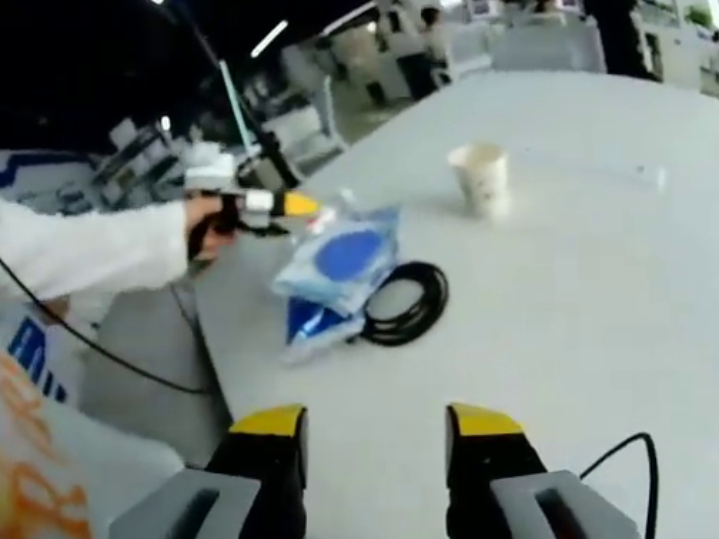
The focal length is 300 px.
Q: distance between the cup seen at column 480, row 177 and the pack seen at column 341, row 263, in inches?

7.7 inches

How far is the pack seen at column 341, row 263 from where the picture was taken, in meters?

0.375 meters

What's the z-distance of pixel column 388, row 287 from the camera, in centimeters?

35.7 centimeters

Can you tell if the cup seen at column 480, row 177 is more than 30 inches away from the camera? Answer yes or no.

no

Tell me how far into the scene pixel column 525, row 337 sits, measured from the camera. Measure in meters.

0.236 meters

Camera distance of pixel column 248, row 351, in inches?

15.5 inches

